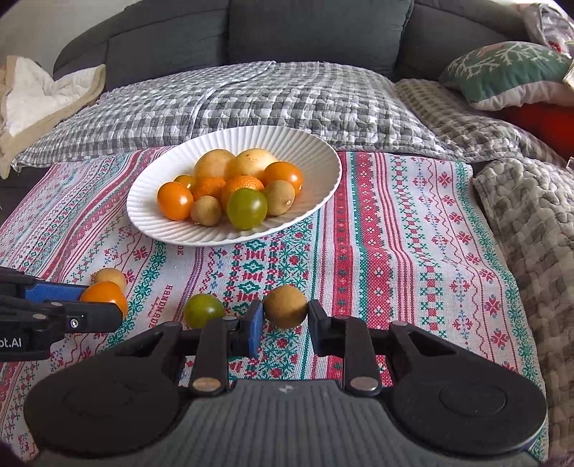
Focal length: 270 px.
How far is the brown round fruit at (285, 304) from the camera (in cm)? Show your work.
Physical size ≈ 2.3 cm
Edges: (282, 285), (290, 328)
Size in the image = √((290 − 282)² + (328 − 285)²) = 44 px
Depth = focal length × physical size ÷ size in the image = 270 × 2.3 ÷ 44 = 14.1 cm
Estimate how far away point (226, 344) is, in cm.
7.8
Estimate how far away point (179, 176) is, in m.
0.240
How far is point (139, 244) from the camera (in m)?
0.239
